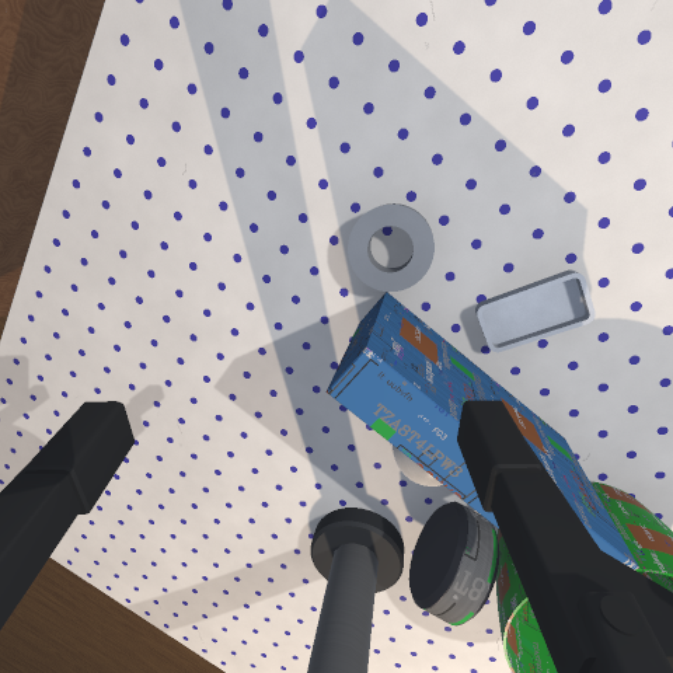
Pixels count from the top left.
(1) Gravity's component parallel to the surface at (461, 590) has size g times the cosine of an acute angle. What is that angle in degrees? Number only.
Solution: 70
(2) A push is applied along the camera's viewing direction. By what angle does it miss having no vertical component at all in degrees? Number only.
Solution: 67
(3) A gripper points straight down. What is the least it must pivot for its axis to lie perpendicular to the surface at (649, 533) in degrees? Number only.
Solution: 85
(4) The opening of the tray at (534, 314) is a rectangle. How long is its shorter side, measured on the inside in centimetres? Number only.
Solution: 3.2
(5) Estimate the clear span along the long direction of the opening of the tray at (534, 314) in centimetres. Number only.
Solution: 6.6
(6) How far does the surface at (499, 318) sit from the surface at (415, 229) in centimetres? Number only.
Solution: 9.3
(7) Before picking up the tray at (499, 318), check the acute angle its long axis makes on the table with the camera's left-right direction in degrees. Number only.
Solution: 25
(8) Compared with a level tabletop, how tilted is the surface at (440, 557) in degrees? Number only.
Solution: 90
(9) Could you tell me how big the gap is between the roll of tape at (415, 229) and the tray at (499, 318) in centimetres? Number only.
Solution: 4.7
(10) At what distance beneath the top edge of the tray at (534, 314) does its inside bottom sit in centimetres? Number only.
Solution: 0.8
